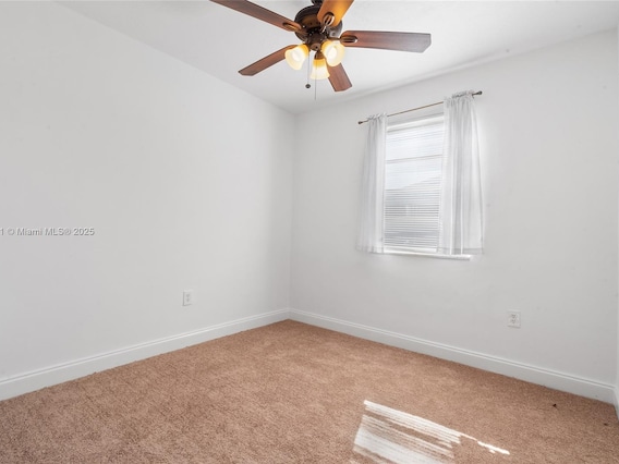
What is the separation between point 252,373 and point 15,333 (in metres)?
1.50

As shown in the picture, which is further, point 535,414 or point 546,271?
point 546,271

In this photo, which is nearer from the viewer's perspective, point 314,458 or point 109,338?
point 314,458

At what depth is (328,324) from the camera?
3.57 metres

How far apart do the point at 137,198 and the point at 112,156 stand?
0.35m

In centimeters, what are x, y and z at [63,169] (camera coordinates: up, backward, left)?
(42, -213, 165)

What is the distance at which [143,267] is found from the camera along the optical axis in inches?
101

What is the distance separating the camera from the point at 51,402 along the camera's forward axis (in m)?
1.88

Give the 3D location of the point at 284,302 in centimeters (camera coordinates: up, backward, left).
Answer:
(-85, -390, 30)

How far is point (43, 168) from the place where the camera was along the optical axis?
80.4 inches

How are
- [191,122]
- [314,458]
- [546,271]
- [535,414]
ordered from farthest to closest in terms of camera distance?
[191,122] → [546,271] → [535,414] → [314,458]

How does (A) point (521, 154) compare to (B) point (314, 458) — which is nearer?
(B) point (314, 458)

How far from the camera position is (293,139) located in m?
3.95

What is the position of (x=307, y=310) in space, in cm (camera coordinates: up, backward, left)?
(-92, -376, 2)

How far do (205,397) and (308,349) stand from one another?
44.2 inches

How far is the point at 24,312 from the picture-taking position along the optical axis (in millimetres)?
1975

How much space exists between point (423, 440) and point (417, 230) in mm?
1724

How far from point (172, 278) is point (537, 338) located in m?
2.88

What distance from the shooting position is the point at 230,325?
3.24m

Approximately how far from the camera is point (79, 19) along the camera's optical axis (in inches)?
85.9

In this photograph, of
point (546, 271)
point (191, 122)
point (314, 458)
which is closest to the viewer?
point (314, 458)

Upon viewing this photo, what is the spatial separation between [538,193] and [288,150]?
2541 millimetres

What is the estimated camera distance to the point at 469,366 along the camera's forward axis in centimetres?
265
